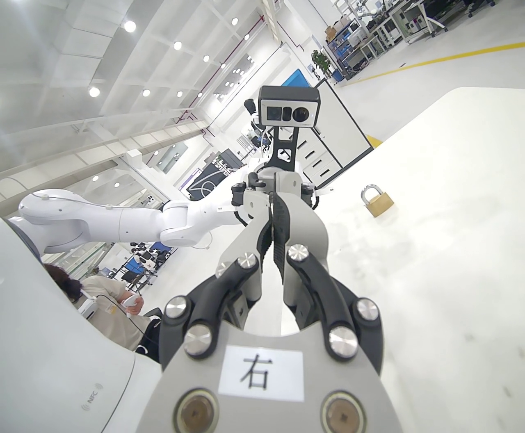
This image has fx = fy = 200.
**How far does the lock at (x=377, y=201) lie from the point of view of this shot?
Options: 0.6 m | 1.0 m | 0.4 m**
0.4 m

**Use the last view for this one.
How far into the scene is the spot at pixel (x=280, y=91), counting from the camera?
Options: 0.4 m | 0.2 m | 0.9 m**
0.2 m

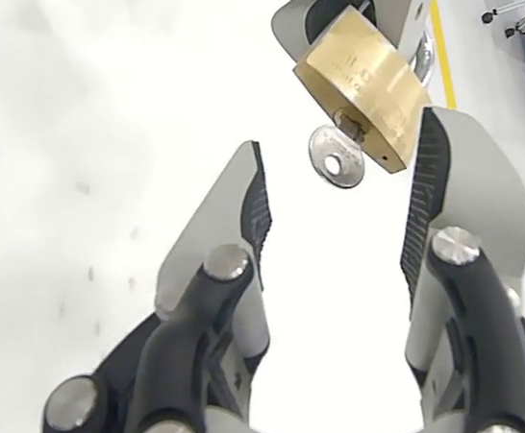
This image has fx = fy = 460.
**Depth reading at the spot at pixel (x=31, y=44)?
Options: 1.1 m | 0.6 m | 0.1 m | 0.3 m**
0.3 m

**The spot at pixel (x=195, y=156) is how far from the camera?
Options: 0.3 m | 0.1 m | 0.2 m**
0.3 m

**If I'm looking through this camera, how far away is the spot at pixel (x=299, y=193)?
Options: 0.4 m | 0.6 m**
0.4 m

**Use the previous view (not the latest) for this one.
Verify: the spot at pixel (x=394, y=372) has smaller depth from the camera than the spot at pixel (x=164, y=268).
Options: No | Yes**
Yes

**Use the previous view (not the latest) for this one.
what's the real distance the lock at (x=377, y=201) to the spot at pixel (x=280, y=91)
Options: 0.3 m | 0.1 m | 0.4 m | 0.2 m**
0.3 m

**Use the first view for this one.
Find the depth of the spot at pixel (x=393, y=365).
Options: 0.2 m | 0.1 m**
0.2 m

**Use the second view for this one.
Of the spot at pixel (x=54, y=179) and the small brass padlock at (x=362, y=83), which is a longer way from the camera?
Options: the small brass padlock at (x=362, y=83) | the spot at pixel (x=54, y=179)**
the spot at pixel (x=54, y=179)

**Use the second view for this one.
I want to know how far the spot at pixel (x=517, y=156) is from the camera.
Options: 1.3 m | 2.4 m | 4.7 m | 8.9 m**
2.4 m

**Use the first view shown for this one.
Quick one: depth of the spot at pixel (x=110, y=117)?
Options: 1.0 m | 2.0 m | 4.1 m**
4.1 m

